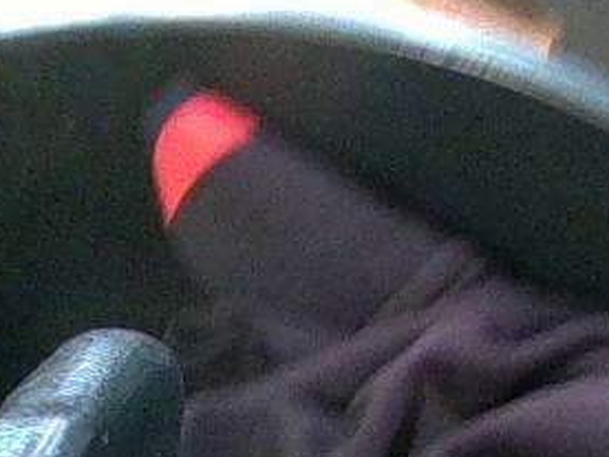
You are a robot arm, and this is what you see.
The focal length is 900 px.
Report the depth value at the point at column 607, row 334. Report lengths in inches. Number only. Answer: 7.4
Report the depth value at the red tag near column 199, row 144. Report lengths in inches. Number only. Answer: 8.9
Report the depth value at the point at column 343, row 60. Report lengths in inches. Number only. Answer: 8.5
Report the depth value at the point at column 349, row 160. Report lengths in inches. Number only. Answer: 9.2
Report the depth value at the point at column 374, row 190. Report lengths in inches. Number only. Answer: 9.1
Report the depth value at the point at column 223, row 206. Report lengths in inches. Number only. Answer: 9.0
